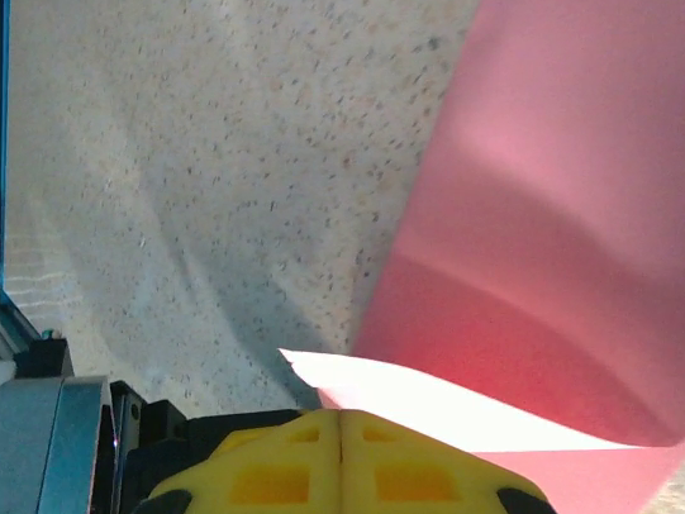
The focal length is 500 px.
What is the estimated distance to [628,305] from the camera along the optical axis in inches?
4.95

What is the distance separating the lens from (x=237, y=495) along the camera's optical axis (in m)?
0.068

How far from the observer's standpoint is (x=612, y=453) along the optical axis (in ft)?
0.427

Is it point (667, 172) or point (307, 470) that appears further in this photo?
point (667, 172)

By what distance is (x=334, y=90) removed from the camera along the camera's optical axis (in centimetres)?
19.1

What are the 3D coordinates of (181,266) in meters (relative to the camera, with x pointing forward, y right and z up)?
(0.277, -0.090, -0.005)

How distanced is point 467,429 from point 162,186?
0.219m

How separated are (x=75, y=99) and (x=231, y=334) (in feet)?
0.853

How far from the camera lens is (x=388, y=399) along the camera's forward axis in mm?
166

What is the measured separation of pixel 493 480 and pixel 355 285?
125mm

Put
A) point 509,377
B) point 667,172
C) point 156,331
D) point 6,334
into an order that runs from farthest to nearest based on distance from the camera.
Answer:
point 6,334 → point 156,331 → point 509,377 → point 667,172

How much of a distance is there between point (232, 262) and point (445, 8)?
14.7 centimetres

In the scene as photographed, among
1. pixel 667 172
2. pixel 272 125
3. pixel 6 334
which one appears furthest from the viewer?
pixel 6 334

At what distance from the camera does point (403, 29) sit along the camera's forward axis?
0.552 ft

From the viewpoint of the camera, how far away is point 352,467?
6.9 centimetres

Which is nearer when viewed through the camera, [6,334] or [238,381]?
[238,381]

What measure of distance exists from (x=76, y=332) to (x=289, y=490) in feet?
1.274

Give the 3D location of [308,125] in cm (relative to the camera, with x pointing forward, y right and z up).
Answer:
(20.2, -1.4, 5.4)

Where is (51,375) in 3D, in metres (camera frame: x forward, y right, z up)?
(0.114, -0.068, -0.028)

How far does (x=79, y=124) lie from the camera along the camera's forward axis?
0.376 m

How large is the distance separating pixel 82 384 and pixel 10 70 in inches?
20.92

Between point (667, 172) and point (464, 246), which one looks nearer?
point (667, 172)

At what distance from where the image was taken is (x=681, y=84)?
0.380 ft
